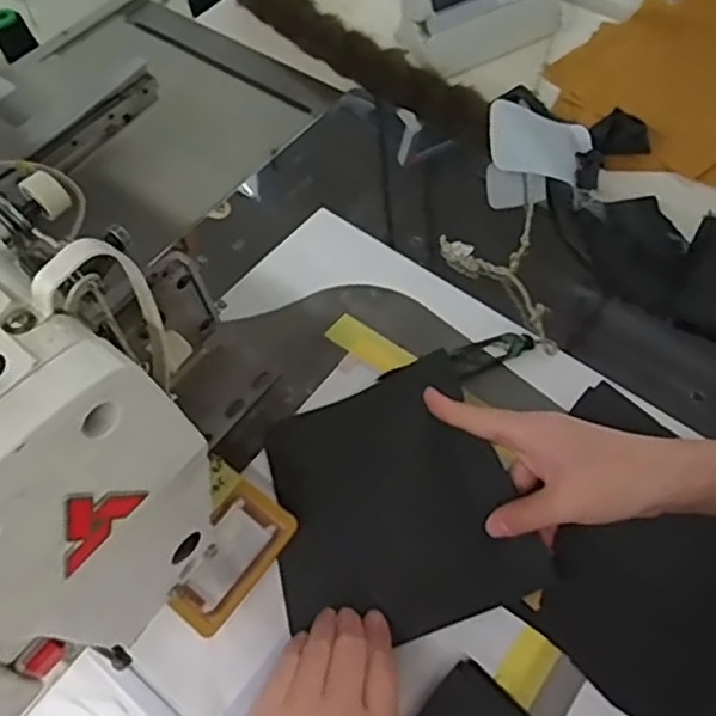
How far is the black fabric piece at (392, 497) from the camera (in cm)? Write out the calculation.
Edge pixels: (284, 599), (517, 493)
Actual size ≈ 16.0 cm
Apparent size = √((517 - 284)² + (599 - 493)²) = 256 px
Focal length ≈ 740 px
Distance = focal length × actual size / apparent size = 740 × 16.0 / 256 = 46.2 cm
